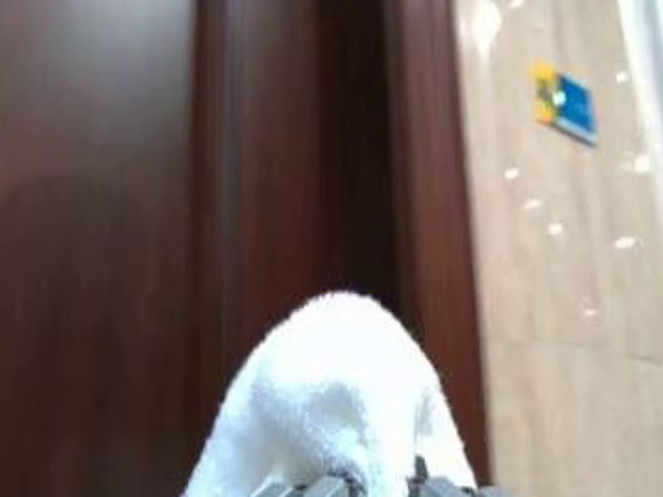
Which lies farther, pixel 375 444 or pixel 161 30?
pixel 161 30

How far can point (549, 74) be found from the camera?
29.52 inches

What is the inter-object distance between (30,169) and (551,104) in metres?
0.578

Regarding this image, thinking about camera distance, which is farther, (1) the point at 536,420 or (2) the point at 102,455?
(1) the point at 536,420

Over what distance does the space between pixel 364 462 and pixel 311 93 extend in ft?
1.668

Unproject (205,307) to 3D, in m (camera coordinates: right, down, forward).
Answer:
(-0.111, 0.039, 0.532)

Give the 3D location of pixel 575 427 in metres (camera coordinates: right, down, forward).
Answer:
(0.257, 0.142, 0.623)

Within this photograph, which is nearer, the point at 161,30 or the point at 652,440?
the point at 161,30

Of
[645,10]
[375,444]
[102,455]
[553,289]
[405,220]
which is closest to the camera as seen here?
[375,444]

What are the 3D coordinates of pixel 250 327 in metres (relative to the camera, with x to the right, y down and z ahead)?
(-0.074, 0.054, 0.547)

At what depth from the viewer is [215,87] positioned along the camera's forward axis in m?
0.593

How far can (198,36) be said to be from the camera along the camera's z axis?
1.964 ft

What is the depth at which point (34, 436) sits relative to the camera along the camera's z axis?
440 millimetres

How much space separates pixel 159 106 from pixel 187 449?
9.26 inches

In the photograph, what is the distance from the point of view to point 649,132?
34.57 inches

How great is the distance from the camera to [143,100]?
55.1cm

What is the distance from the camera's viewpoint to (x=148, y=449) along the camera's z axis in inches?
18.85

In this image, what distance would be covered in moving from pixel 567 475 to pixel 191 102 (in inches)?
18.34

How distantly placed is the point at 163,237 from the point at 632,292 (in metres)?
0.575

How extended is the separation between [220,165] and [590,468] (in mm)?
447

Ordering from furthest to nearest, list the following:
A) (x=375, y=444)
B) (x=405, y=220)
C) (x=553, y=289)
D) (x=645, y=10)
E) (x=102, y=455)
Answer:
1. (x=645, y=10)
2. (x=553, y=289)
3. (x=405, y=220)
4. (x=102, y=455)
5. (x=375, y=444)

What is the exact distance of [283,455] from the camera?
0.567 feet

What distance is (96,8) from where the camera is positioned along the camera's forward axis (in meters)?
0.550
